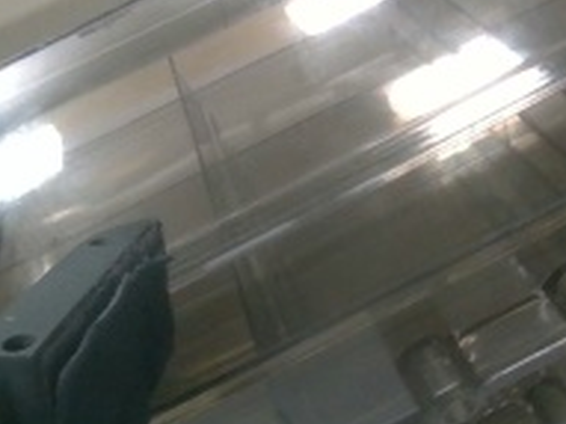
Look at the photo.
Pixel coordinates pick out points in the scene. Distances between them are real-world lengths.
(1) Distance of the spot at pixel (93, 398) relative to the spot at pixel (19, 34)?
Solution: 1346 mm
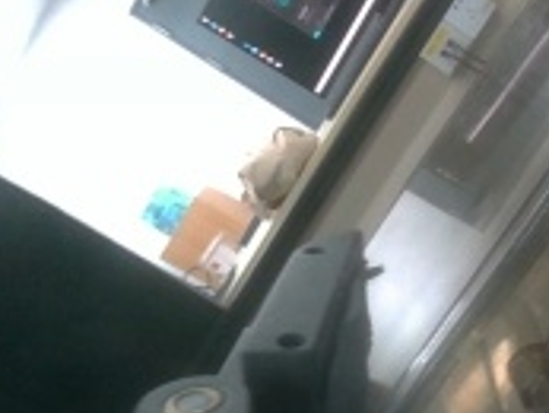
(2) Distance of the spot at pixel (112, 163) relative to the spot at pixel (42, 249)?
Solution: 2609 mm
